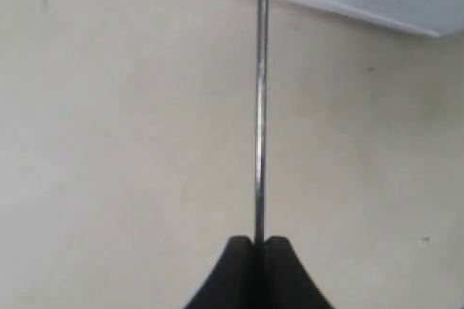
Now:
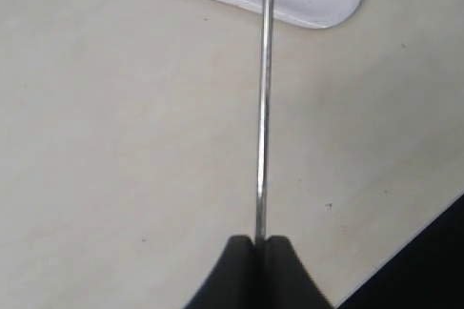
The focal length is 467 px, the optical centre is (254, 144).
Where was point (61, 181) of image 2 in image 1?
[124, 233]
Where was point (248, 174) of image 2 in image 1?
[337, 210]
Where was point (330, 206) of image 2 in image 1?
[427, 240]
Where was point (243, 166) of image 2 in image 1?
[332, 202]
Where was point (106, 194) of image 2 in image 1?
[176, 244]
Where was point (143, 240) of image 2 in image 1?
hidden
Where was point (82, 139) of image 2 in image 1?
[146, 183]
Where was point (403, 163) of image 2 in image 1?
out of view
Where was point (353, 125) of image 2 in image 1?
out of view
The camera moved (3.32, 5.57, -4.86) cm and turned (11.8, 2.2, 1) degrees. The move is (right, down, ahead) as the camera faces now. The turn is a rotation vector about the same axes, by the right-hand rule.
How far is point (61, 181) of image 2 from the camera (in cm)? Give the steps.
In image 1: (124, 233)
Lens distortion: small
Without the rotation = (124, 233) rotated by (-11.8, -2.2, -1) degrees = (98, 343)
Disparity in y = 343 - 181 = 162 px
Pixels from centre = 343 - 144 = 199 px
Depth = (focal length · move down - pixels from centre · move ahead) / disparity = (467 · 5.57 - 199 · (-4.86)) / 162 = (2601.19 - (-967.14)) / 162 = 3568.33 / 162 = 22.0 cm
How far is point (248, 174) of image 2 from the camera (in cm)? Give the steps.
In image 1: (337, 210)
Lens distortion: small
Without the rotation = (337, 210) rotated by (-11.8, -2.2, -1) degrees = (324, 310)
Disparity in y = 310 - 174 = 136 px
Pixels from centre = 310 - 144 = 166 px
Depth = (focal length · move down - pixels from centre · move ahead) / disparity = (467 · 5.57 - 166 · (-4.86)) / 136 = (2601.19 - (-806.76)) / 136 = 3407.95 / 136 = 25.1 cm
